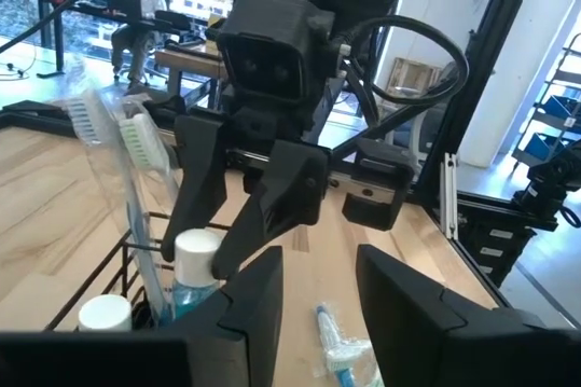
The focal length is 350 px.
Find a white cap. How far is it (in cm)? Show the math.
Pixel: (197, 242)
Edges: (198, 229), (198, 286)
Span in the image = 286 − 229 = 57 px
True span ≈ 2.7 cm
Depth = focal length × true span / span in the image = 350 × 2.7 / 57 = 16.6 cm
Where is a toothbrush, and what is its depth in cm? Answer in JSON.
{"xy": [144, 146], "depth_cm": 17.4}
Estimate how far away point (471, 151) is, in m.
3.962
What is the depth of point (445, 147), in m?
0.597
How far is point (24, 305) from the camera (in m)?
0.271
